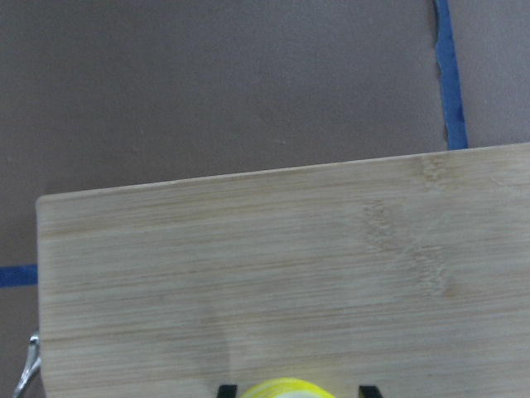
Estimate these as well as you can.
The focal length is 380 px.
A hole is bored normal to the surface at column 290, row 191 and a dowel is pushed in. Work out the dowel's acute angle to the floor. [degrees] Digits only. 85
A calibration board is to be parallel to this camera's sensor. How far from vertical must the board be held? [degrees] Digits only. 88
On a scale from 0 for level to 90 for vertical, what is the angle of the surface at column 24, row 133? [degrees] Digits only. 0
